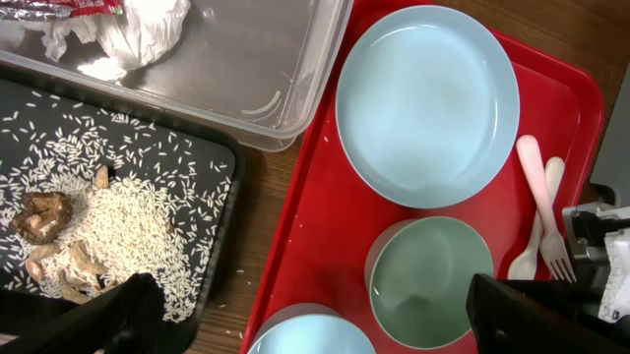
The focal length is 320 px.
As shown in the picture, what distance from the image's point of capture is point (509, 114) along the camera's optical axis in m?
0.313

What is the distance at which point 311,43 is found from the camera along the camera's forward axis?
28.2 cm

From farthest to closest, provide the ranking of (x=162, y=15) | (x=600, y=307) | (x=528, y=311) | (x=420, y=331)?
1. (x=420, y=331)
2. (x=162, y=15)
3. (x=600, y=307)
4. (x=528, y=311)

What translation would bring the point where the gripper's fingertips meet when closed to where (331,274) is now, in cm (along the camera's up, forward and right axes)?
(-6.0, 21.2, 1.5)

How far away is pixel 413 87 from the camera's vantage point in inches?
12.11

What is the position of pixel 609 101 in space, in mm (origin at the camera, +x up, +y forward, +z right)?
(86, 355, 330)

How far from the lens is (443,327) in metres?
0.299

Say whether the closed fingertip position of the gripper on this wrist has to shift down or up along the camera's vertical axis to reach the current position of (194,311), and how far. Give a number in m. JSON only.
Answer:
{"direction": "down", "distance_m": 0.078}

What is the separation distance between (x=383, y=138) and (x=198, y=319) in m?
0.225

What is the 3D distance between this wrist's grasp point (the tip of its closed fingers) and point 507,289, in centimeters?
5.2

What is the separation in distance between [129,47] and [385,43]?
0.217m

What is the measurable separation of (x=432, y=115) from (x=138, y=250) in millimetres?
297

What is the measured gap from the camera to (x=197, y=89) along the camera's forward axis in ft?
0.894

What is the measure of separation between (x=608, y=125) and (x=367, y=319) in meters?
0.346

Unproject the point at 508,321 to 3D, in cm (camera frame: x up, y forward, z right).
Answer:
(-3.4, 7.5, 4.6)

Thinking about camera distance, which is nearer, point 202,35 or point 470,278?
point 202,35

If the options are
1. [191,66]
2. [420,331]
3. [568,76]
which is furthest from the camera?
[568,76]

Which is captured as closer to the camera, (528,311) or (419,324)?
(528,311)

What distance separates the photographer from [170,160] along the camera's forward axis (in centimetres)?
27.3

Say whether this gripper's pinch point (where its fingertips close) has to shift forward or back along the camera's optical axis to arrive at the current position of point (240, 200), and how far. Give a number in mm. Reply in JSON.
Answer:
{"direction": "forward", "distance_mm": 194}

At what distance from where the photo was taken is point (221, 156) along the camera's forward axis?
0.924 feet

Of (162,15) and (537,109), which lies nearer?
(162,15)

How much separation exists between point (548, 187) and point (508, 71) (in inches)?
5.19

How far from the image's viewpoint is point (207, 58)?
0.272m

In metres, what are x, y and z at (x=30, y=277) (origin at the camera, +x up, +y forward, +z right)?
(-0.082, 0.260, -0.235)

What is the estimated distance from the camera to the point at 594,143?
0.336 m

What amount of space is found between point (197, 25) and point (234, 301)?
247 mm
